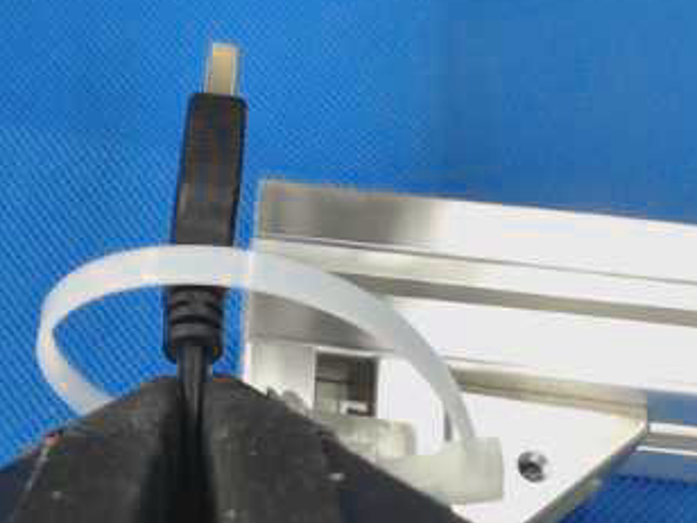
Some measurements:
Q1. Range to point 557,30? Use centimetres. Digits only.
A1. 28.3

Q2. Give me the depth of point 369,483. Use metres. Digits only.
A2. 0.112

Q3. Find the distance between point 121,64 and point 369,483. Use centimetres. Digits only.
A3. 16.7

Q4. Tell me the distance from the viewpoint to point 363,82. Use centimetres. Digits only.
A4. 27.0

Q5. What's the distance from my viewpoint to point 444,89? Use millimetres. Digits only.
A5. 272

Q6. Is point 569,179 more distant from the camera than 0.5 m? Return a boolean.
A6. False

